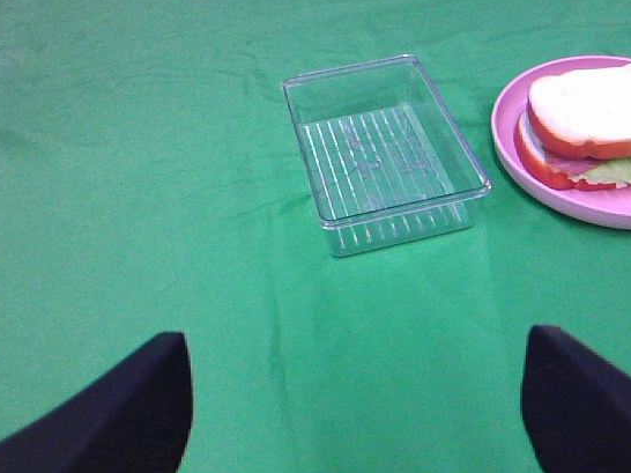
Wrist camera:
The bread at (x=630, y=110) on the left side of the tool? No
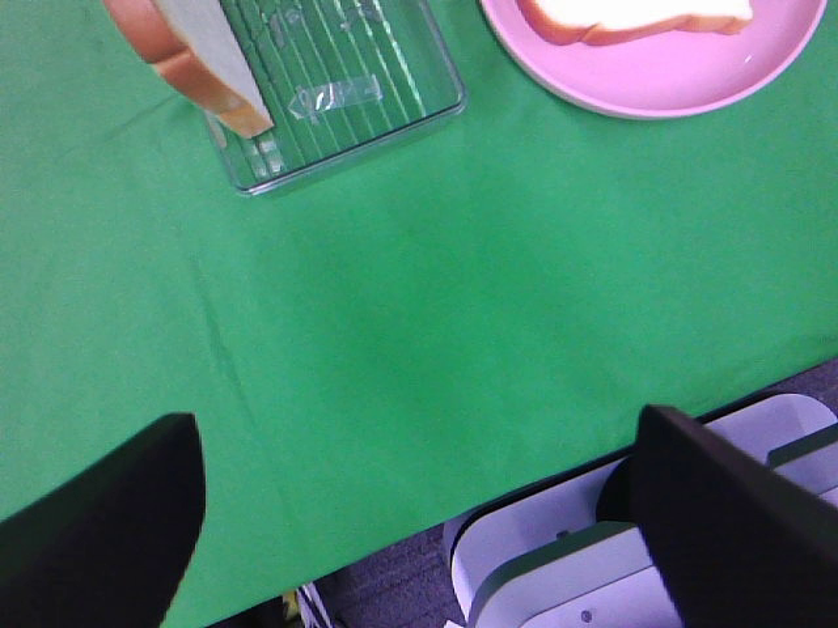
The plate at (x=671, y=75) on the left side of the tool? No
